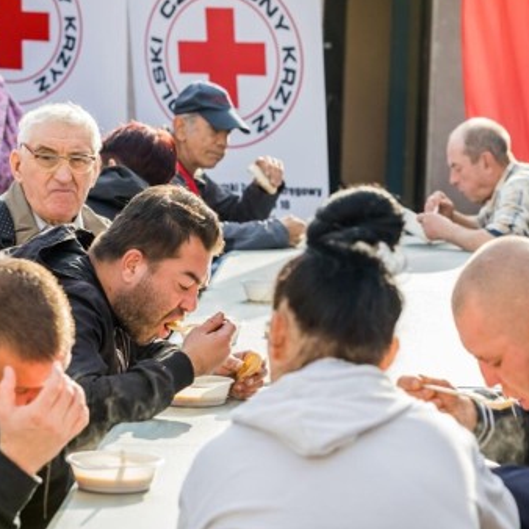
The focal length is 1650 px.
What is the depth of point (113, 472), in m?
2.928
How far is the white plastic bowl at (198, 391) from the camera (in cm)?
375.4
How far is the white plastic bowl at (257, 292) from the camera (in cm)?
548.8
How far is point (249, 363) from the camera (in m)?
3.934
